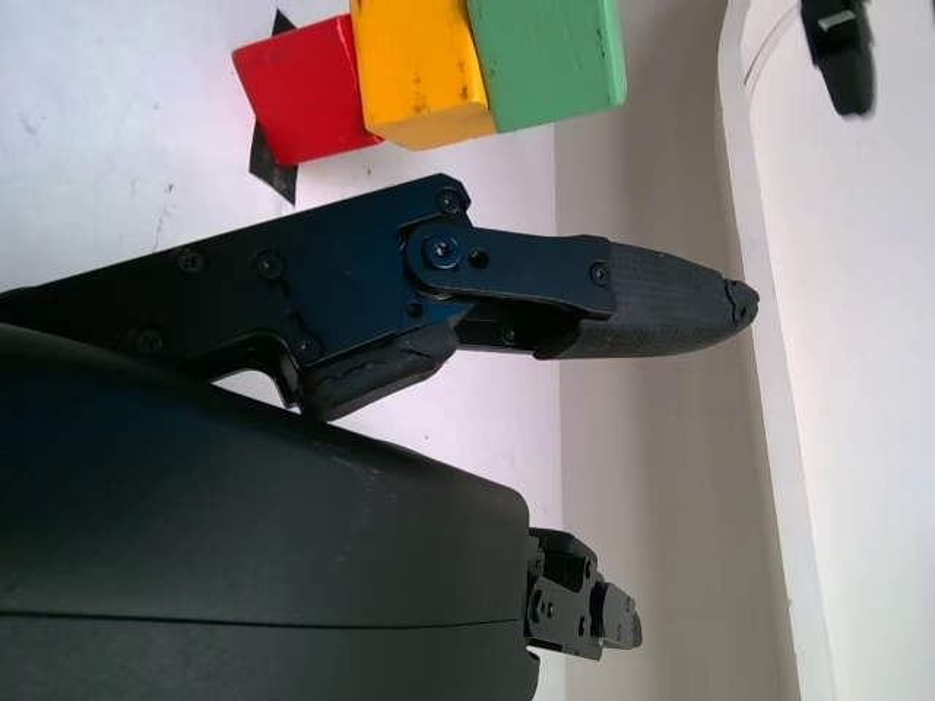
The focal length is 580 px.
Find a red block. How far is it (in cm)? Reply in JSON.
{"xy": [297, 73], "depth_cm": 21.8}
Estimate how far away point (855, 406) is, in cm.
57.7
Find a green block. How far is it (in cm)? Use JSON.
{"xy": [550, 51], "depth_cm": 19.8}
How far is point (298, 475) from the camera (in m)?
0.067
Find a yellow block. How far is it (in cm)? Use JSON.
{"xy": [424, 95], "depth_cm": 20.8}
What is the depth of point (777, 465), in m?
0.487
